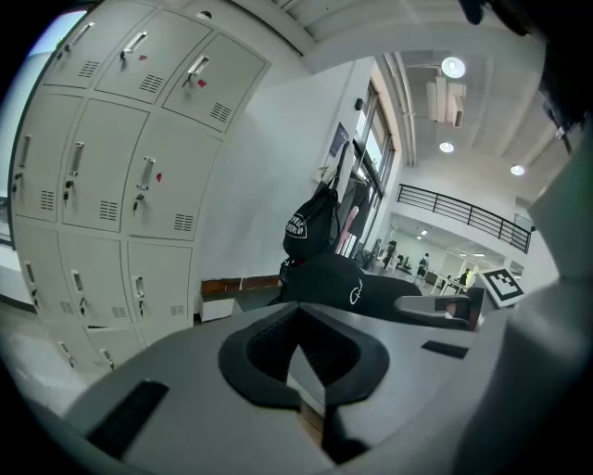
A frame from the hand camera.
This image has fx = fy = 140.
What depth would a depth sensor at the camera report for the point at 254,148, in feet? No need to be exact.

3 feet

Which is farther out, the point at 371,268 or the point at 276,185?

The point at 371,268

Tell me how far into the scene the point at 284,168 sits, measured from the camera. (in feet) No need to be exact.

4 feet

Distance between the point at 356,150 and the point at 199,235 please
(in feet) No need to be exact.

10 feet

